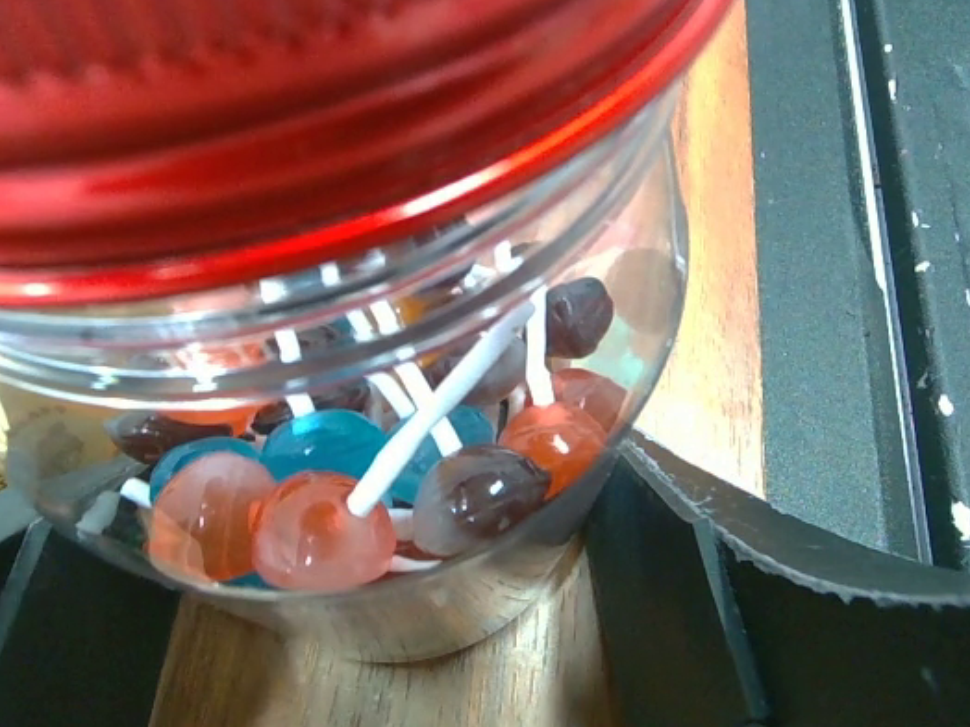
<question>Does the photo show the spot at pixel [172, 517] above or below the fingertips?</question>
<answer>below</answer>
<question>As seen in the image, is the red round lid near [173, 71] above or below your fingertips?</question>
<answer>above</answer>
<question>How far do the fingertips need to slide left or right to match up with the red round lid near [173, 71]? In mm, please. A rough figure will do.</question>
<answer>left: 8</answer>
